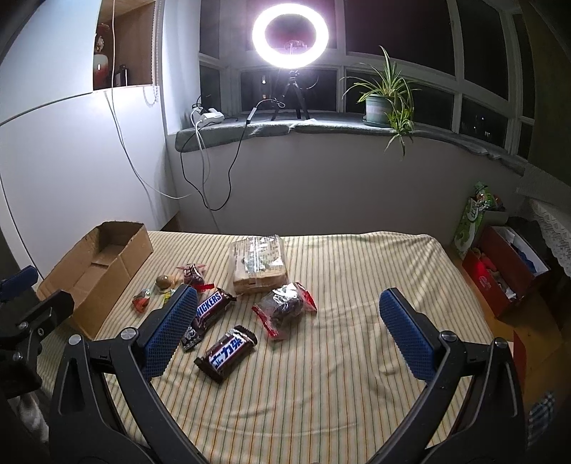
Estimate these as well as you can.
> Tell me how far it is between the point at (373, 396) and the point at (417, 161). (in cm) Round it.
70 centimetres
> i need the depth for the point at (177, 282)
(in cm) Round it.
34 centimetres
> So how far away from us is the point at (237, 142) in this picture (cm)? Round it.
67 centimetres
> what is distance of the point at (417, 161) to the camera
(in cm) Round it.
63 centimetres
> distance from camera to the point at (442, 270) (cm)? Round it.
32 centimetres
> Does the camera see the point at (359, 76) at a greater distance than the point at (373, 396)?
yes
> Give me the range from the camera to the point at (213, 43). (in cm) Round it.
96 centimetres
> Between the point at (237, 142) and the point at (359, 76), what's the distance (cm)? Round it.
100 centimetres
